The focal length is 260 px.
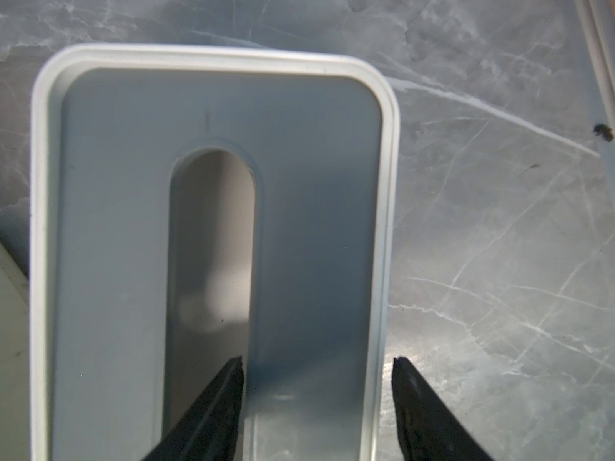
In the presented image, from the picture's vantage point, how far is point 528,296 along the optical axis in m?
0.14

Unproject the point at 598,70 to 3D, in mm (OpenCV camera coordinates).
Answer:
(174, -89, 144)

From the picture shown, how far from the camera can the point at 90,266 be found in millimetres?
96

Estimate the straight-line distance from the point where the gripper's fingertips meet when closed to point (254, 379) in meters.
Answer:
0.03

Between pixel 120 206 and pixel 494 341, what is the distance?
0.20 metres

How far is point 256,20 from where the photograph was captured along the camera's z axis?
146 mm

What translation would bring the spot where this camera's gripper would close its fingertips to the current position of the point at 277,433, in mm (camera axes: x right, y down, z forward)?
(-16, 21, 2)

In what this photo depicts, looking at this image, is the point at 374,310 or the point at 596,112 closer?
the point at 374,310

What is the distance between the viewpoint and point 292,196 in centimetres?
9.3

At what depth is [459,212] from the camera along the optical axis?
0.14 m

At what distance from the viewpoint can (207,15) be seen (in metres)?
0.15

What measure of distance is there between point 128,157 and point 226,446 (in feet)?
0.30

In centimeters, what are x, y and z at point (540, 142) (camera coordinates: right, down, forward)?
(13.2, -4.6, 13.9)

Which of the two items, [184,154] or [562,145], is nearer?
[184,154]

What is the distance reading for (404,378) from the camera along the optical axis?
0.280 feet

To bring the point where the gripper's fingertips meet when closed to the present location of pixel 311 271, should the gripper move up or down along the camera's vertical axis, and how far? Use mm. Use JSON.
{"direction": "up", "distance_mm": 35}

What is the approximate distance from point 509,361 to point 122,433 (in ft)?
0.63

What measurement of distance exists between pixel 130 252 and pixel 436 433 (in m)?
0.11

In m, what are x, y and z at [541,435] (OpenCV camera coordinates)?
(0.139, 0.114, 0.150)

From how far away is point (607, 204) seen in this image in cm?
13.8

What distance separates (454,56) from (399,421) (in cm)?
16.9

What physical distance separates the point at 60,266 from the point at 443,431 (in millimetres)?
131

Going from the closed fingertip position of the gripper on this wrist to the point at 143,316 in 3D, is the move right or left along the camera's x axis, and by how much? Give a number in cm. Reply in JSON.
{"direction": "left", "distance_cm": 6.3}

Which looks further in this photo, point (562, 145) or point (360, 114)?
point (562, 145)

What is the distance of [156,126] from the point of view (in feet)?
0.30
